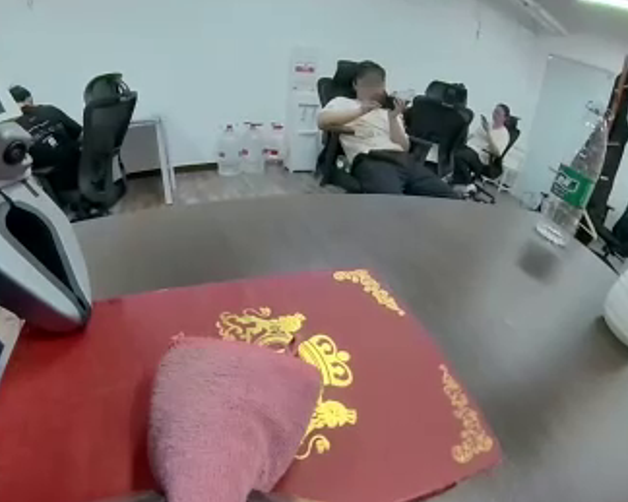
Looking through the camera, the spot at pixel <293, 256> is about 34.9 cm away.
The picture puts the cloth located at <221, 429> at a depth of 7.2 cm.
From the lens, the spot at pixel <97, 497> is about 6.4 cm away.
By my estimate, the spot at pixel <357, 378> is 15.3 cm from the camera.
